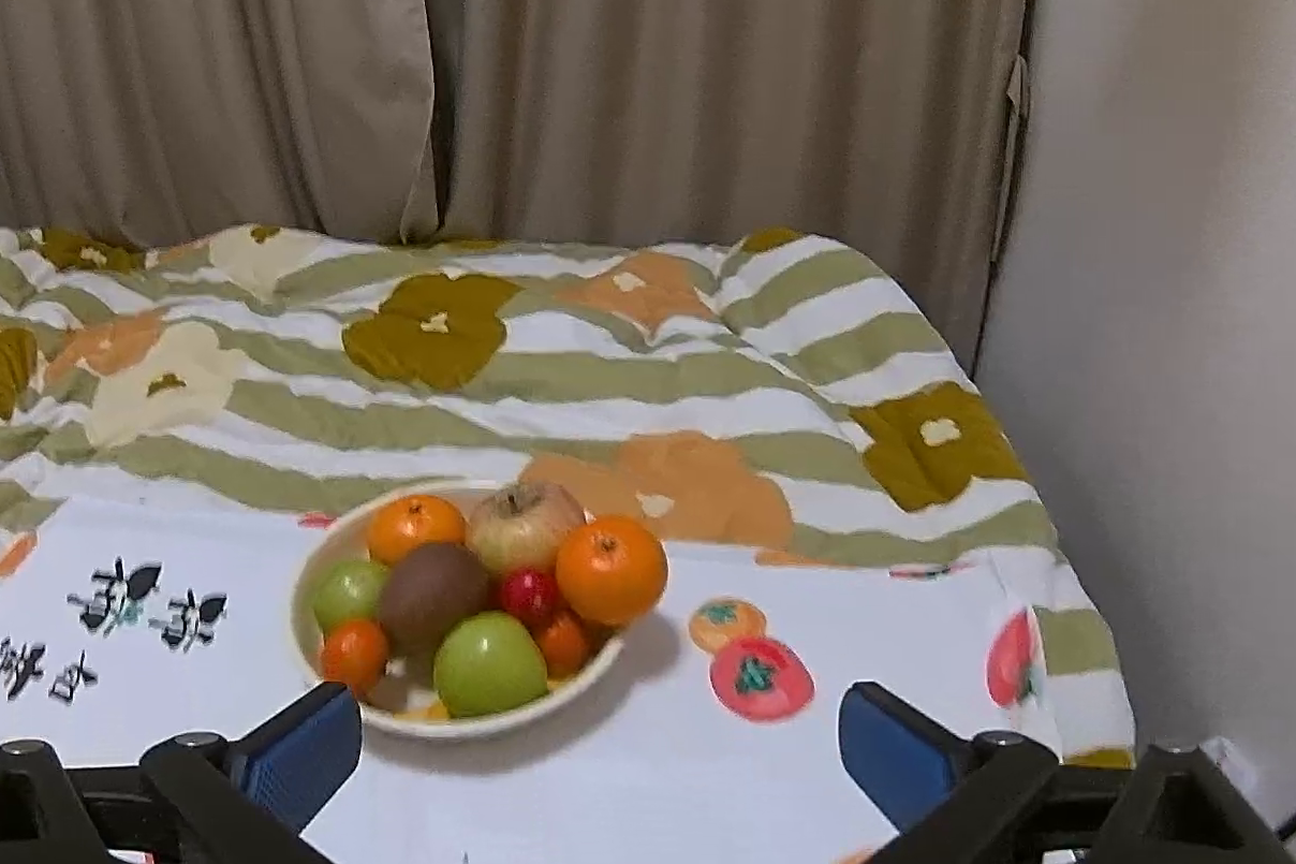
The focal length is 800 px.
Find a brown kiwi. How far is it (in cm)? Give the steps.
Pixel: (432, 597)
Endpoints: (388, 645), (470, 550)
Apparent span = sqrt((470 - 388)**2 + (645 - 550)**2) = 125 px
Real span ~ 6.6 cm
Distance = focal length * real span / apparent span = 800 * 6.6 / 125 = 42.2 cm
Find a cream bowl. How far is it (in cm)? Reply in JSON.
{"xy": [577, 691], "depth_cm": 38.4}
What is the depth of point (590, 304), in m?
1.153
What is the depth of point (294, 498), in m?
0.867
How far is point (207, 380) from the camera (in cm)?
100.9
